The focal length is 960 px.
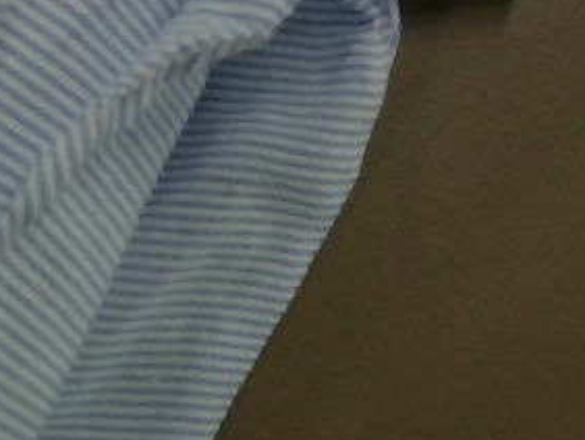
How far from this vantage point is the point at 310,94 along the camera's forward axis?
18.8 centimetres

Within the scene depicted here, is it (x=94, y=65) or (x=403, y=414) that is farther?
(x=403, y=414)

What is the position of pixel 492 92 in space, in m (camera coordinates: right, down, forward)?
(0.041, -0.026, 0.208)

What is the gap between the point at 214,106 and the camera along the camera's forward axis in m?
0.186

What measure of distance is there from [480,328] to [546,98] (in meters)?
0.050

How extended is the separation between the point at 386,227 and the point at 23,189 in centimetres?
7.4

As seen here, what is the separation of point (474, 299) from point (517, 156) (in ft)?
0.103

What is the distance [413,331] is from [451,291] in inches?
0.45

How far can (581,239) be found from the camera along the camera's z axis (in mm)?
213

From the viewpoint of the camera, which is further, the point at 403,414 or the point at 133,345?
the point at 403,414

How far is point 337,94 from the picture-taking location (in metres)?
0.188

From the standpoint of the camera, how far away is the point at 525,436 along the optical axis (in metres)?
0.208

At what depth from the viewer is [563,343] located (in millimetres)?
212

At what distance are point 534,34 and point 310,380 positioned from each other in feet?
0.283

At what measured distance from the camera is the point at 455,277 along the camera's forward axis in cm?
20.4

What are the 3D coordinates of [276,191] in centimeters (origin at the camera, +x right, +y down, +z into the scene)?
(-0.3, -0.5, 18.5)

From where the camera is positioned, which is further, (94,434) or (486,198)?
(486,198)

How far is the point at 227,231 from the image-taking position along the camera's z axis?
182mm

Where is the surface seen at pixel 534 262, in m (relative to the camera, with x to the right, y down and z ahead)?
(0.050, 0.009, 0.210)

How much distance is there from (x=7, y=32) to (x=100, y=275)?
0.048m

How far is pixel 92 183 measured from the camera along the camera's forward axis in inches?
6.94
